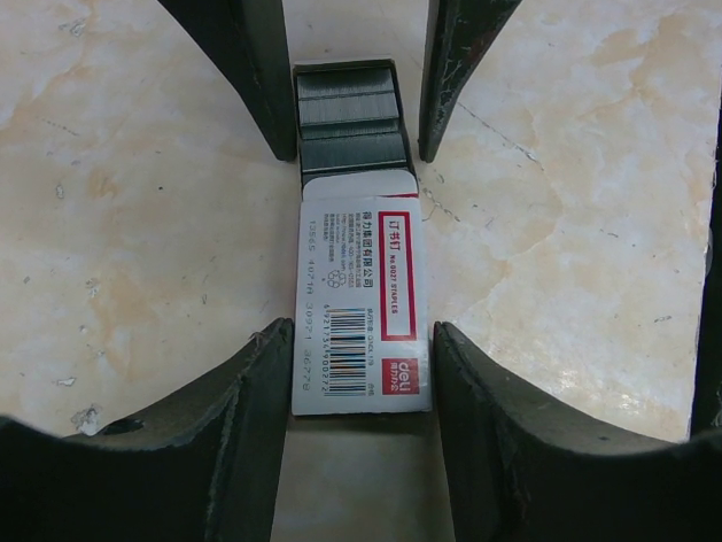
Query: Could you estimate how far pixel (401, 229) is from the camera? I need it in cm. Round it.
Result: 14
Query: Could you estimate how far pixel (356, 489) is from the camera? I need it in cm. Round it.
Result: 13
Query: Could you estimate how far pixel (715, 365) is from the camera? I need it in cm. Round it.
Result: 14
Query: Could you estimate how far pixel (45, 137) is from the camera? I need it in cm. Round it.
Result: 17
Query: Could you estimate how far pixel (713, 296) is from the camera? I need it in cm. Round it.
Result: 15
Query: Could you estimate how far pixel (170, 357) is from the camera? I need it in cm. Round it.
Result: 14
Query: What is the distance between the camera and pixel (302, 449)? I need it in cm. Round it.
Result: 13
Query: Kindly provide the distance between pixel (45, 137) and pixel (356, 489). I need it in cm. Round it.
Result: 16
